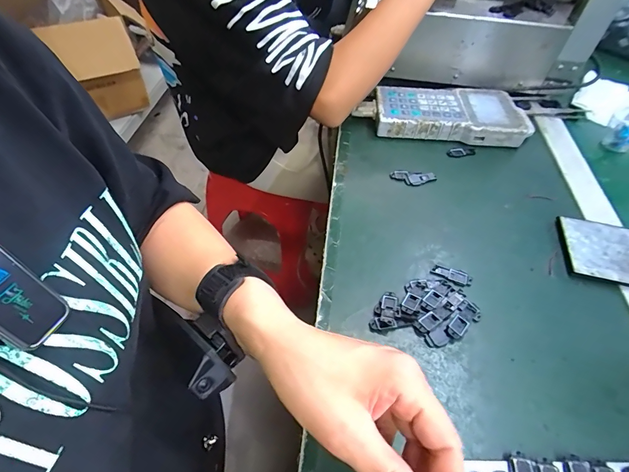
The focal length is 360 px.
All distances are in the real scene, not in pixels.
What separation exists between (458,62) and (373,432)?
0.551 metres

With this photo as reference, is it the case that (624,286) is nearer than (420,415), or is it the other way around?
(420,415)

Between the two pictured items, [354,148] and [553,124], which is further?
[553,124]

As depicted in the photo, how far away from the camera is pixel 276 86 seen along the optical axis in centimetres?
47.6

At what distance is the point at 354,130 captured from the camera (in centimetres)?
50.7

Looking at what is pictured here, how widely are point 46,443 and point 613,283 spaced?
472mm

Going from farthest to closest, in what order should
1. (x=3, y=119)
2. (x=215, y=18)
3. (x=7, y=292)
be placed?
(x=215, y=18) → (x=3, y=119) → (x=7, y=292)

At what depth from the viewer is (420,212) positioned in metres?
0.428

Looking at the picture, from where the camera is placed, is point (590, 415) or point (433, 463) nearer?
point (433, 463)

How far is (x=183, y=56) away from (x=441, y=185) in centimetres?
46.7

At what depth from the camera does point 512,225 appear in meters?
0.404

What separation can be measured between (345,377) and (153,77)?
1694 millimetres

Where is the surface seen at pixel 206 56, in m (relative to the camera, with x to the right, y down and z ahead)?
(-0.162, -0.271, 0.537)

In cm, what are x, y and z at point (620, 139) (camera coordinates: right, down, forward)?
(42.9, -13.5, 49.9)

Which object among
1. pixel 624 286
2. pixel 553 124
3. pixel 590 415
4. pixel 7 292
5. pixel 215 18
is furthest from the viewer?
pixel 553 124

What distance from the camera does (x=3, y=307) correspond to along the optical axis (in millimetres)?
154

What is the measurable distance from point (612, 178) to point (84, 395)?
26.23 inches

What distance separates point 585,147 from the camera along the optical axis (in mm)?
539

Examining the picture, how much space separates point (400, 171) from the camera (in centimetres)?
45.1

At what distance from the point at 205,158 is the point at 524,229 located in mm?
638

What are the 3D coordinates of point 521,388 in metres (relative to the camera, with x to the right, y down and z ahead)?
(0.172, 0.126, 0.295)

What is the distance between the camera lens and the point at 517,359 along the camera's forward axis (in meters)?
0.310

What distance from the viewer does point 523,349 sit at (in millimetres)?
316
